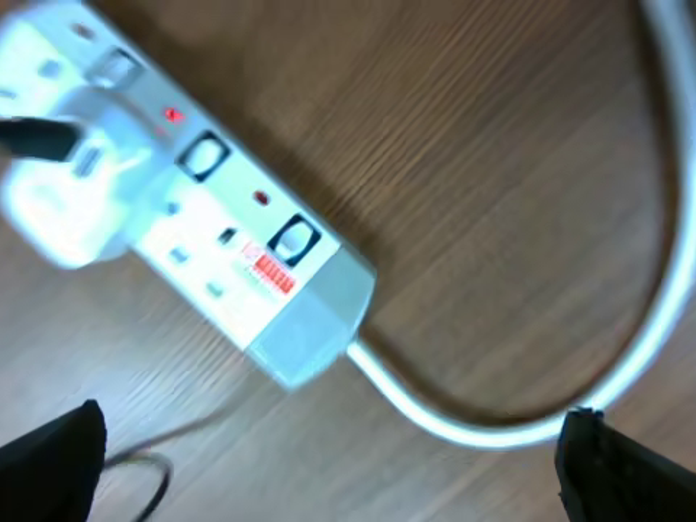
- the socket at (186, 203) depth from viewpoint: 0.21 meters
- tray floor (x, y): not visible
